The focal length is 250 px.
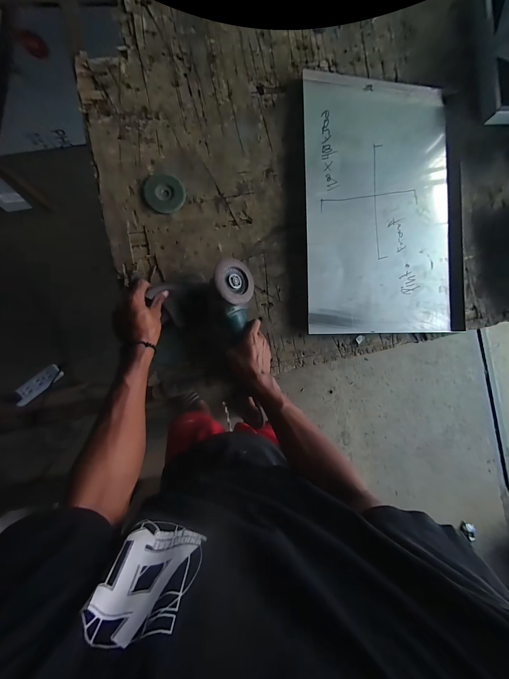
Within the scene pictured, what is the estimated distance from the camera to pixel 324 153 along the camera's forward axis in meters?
0.614

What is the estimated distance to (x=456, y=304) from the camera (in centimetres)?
65.0

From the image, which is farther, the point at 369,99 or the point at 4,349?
the point at 4,349

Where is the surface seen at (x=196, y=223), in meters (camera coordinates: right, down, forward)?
(-0.136, -0.270, 0.584)

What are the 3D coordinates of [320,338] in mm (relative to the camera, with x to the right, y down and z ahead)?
(161, -1, 612)

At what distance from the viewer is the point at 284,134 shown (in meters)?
0.602

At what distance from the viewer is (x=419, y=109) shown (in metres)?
0.640

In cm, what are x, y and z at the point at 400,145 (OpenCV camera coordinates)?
(37.1, -49.0, 63.5)

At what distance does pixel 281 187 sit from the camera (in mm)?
603

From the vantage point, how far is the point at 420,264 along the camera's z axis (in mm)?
646

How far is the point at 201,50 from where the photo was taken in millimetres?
580

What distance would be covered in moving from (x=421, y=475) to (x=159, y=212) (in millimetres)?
1903

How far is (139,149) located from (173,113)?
11.6cm

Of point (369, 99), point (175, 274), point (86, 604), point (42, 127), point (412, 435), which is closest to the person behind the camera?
point (86, 604)

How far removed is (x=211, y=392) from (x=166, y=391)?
680 mm

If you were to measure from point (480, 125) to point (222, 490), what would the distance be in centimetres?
107.7

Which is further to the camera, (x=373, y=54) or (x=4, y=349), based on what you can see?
(x=4, y=349)

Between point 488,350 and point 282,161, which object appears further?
point 488,350

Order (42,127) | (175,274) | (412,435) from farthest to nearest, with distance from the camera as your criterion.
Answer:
(412,435) → (42,127) → (175,274)

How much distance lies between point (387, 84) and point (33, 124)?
1.195 meters

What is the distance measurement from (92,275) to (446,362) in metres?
2.206

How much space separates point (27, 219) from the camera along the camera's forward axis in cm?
123.9

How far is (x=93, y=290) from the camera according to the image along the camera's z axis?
143.7 cm
